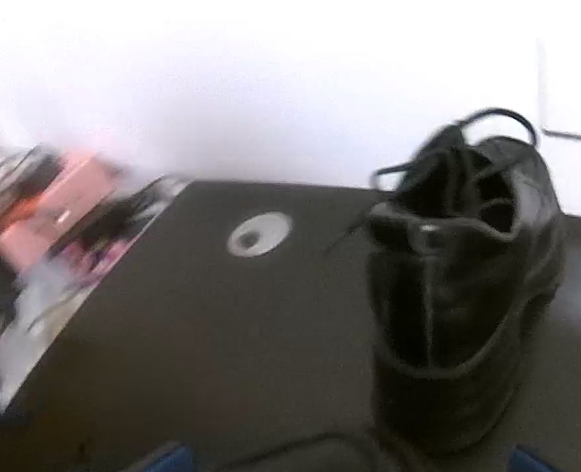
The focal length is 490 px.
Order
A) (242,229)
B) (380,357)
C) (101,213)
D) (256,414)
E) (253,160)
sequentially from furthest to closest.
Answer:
(101,213)
(253,160)
(242,229)
(256,414)
(380,357)

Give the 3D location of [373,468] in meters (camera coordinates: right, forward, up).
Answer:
(0.035, 0.193, -0.100)

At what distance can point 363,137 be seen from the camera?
17.86 inches

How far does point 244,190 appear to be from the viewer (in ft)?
1.76

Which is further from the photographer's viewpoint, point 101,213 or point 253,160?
point 101,213

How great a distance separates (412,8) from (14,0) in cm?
54.5

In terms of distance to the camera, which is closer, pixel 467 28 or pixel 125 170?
pixel 467 28

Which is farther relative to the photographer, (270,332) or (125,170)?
(125,170)

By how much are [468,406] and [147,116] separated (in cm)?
50.7

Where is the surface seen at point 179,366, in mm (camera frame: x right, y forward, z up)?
(-87, 361, -97)

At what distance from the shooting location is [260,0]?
41.5cm

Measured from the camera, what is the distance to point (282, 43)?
434mm

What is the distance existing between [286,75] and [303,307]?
0.741 ft

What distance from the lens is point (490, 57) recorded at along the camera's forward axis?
34.6 centimetres

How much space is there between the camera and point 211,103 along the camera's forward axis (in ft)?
1.71

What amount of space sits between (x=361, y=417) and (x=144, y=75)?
0.45 meters

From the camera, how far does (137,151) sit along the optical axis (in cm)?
63.8

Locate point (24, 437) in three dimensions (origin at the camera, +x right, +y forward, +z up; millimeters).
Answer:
(-237, 354, -159)

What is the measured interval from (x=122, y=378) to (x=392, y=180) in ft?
0.98

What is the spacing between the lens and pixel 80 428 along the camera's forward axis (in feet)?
1.13

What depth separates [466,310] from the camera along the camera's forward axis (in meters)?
0.21

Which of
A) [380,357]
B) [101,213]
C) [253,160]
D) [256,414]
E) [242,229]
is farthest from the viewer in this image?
[101,213]

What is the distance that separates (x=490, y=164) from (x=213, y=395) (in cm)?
23.6
